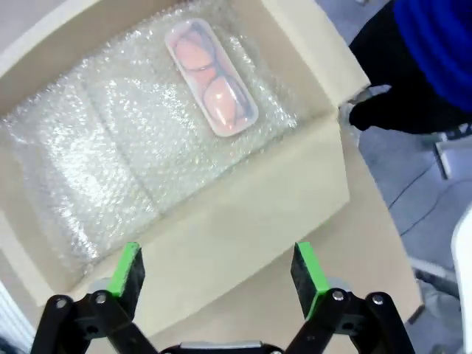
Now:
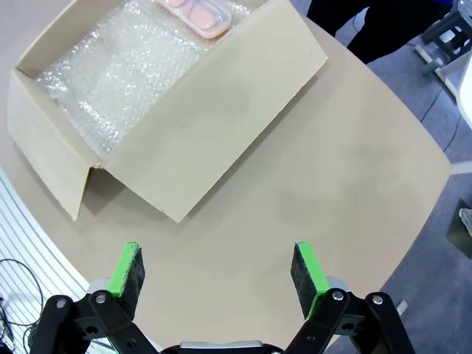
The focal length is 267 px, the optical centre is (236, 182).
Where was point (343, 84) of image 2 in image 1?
[352, 220]
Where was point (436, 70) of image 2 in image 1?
[438, 144]
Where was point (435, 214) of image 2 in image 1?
hidden
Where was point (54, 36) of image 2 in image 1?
[23, 75]
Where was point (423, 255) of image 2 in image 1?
hidden
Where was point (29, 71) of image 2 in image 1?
out of view
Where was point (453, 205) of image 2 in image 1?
hidden
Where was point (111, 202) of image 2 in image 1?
hidden
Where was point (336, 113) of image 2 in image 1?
[334, 252]
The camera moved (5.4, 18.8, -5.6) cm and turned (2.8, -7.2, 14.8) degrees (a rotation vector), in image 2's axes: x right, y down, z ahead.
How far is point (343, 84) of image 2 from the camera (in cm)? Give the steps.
Same point in image 1: (352, 220)
Lens distortion: too large to triangulate
Depth: about 40.7 cm
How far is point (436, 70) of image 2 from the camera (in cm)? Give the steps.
Same point in image 1: (438, 144)
Lens distortion: too large to triangulate
Depth: about 129.8 cm
